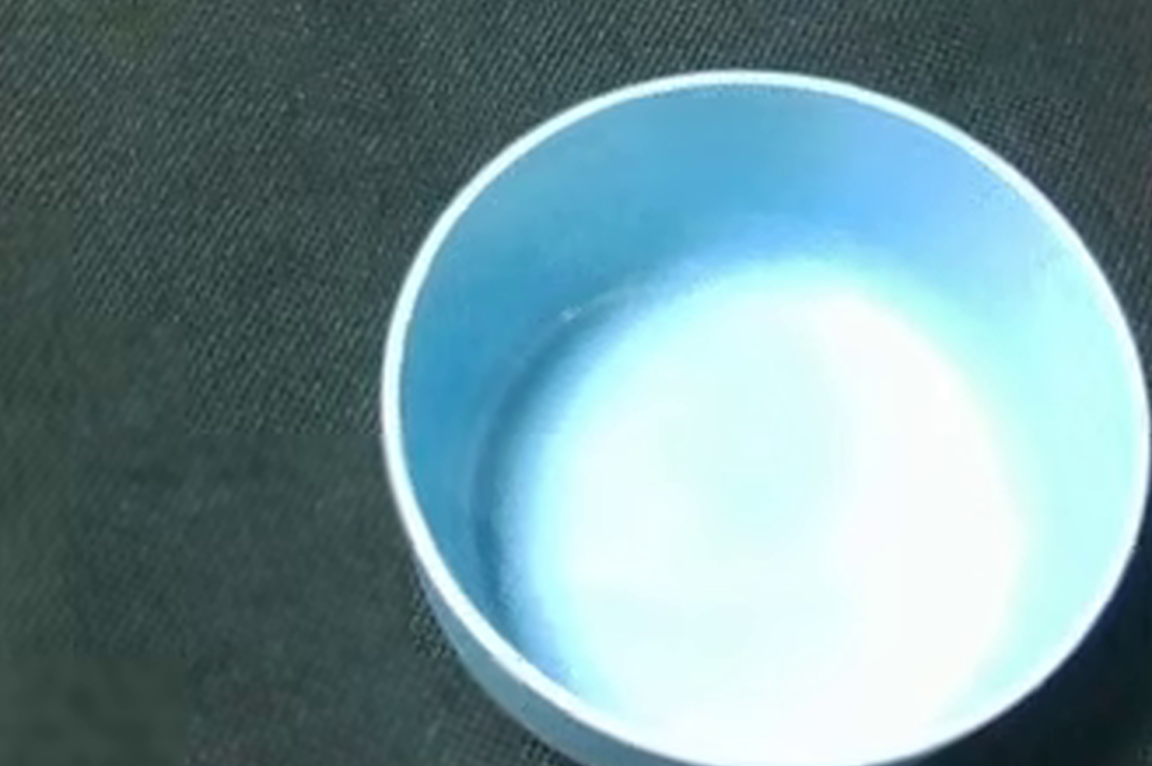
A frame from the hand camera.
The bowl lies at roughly 367 mm from the camera.
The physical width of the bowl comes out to 114 mm.
